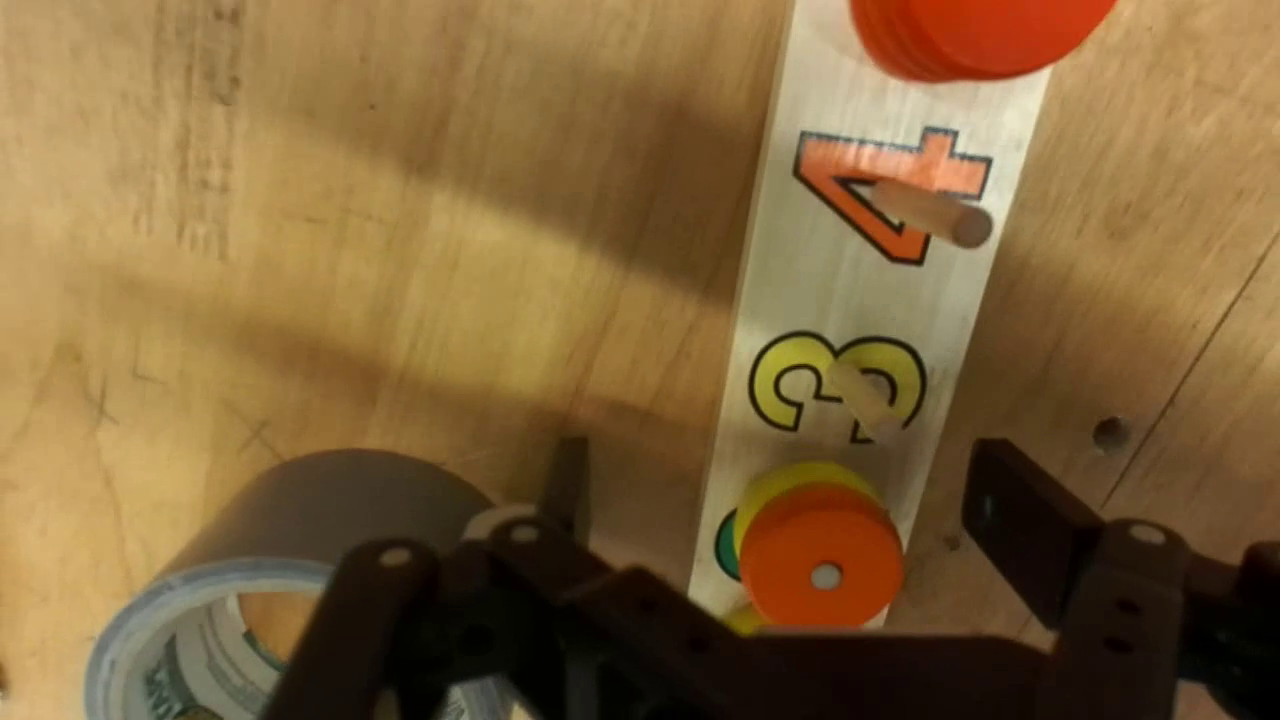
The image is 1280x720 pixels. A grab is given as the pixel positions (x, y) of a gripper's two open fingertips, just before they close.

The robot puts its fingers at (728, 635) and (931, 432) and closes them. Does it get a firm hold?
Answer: Yes

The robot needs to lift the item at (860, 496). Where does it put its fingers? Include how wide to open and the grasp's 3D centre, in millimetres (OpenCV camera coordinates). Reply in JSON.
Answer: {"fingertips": [[695, 569], [922, 481]], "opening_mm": 59, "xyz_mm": [40, 40, 179]}

